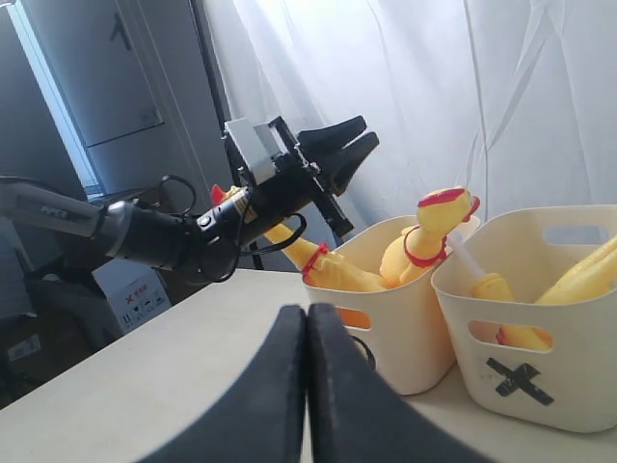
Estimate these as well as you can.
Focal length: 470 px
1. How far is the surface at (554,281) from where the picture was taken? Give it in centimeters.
around 62.5 centimeters
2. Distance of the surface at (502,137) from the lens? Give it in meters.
around 0.787 meters
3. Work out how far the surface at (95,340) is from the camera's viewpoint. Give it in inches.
around 72.3 inches
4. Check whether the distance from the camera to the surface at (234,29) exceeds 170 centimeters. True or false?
false
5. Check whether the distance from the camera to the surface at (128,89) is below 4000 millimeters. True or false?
true
